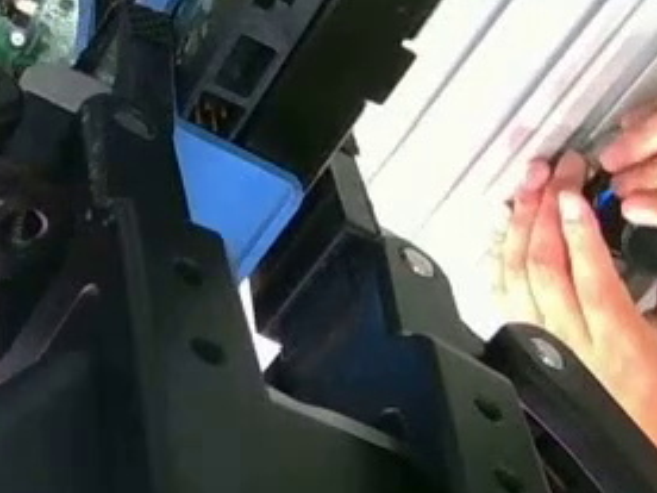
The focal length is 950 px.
Q: I'm trying to tell which is farther from the camera, the spot at pixel <382, 315> or the spot at pixel <641, 344>.
a) the spot at pixel <641, 344>
b) the spot at pixel <382, 315>
A: a)
Q: The spot at pixel <232, 458> is it farther from camera than the spot at pixel <286, 327>?
a) No
b) Yes
A: a)
Q: Could you work out the distance between the spot at pixel <382, 315> and the spot at pixel <117, 396>?
a) 4.6 centimetres
b) 2.2 centimetres
c) 1.6 centimetres
d) 3.2 centimetres
A: a)
